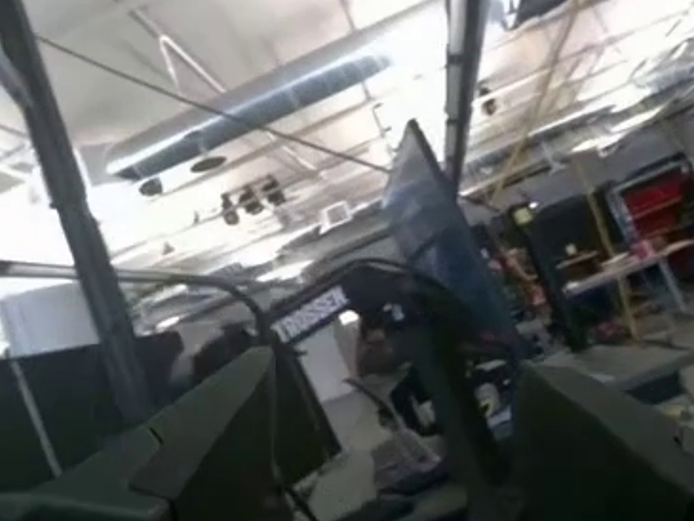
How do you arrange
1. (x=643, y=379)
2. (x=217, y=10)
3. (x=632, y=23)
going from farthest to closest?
(x=632, y=23), (x=217, y=10), (x=643, y=379)

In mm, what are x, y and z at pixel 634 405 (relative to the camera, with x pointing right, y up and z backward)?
(38, -19, -81)

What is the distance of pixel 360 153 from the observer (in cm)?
474.0

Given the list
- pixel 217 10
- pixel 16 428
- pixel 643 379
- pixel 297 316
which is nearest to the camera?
pixel 297 316

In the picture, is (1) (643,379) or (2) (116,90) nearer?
(1) (643,379)

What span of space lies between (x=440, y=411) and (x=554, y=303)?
1048mm

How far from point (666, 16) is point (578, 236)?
1.770 metres

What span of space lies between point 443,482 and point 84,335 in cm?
300.5

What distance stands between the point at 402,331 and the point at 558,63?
4.652 metres

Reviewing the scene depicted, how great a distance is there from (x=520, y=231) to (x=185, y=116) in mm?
2635

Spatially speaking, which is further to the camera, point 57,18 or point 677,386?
point 57,18

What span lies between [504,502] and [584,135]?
15.268ft

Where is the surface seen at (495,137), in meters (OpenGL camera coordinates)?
(1.151, 0.953, -4.827)

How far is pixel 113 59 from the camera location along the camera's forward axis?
10.841ft

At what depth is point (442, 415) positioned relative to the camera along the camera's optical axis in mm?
670

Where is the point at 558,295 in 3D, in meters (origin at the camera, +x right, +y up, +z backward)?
(0.550, -0.092, -1.621)

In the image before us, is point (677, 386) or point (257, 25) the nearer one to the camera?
point (677, 386)

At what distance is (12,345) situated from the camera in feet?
11.489

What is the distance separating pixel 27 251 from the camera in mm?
3793

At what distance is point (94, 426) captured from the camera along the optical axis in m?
3.227

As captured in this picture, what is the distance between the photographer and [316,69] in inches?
143.48

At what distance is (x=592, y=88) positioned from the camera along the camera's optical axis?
15.661 feet

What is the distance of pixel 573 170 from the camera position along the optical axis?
4.850 meters
